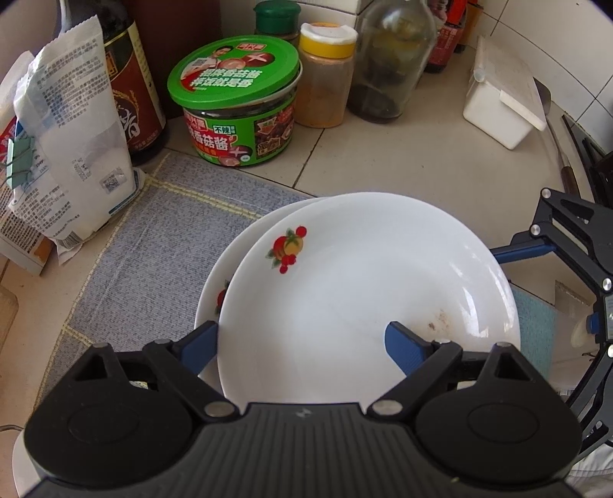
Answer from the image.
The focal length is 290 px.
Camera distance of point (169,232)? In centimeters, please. Approximately 20.3 centimeters.
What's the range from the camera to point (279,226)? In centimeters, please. Approximately 15.2 centimeters.
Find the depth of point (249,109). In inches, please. Approximately 6.9 inches.
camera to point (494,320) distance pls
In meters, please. Approximately 0.143 meters.
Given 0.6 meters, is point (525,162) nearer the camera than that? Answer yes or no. Yes.
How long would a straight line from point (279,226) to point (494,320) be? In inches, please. Approximately 5.5 inches.
